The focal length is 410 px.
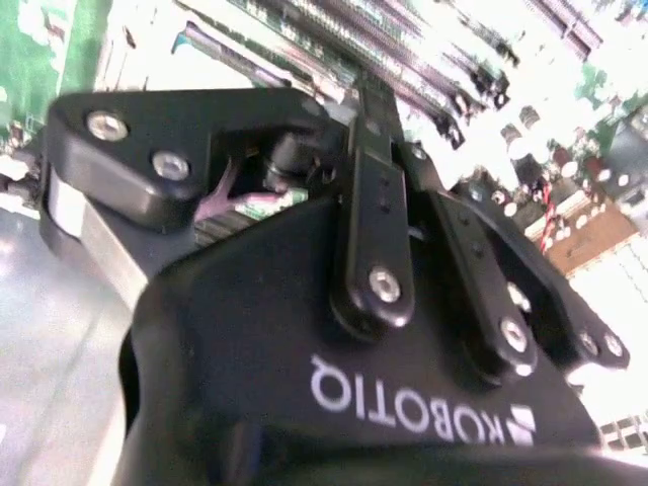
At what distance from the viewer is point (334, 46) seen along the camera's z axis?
140 mm

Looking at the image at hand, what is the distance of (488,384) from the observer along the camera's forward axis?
0.065 m

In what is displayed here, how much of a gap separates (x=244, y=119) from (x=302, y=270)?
0.138 ft

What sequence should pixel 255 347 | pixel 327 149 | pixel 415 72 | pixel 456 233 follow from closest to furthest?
pixel 255 347, pixel 456 233, pixel 327 149, pixel 415 72

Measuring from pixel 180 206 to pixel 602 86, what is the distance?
0.166 metres

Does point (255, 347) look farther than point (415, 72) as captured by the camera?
No

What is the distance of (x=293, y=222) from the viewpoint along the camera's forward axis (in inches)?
2.93

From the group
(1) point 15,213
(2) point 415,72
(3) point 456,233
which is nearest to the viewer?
(3) point 456,233

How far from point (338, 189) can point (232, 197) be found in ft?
0.100

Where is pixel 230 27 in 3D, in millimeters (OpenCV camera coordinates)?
(-31, -72, 134)

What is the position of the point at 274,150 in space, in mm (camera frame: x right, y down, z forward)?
(-12, -23, 102)

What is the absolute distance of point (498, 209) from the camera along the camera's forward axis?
110 millimetres

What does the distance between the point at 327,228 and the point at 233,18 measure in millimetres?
96

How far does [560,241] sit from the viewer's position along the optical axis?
18.8cm

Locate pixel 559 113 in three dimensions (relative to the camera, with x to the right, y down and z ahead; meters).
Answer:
(0.095, -0.052, 0.161)

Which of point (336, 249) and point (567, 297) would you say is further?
point (567, 297)

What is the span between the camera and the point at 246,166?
101 mm

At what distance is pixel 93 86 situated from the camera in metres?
0.150

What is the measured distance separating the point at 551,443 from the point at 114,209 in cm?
8.1

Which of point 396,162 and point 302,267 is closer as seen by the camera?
point 302,267

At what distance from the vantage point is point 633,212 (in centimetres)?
16.3

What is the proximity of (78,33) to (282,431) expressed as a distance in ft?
0.506

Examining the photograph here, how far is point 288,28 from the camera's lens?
136 mm
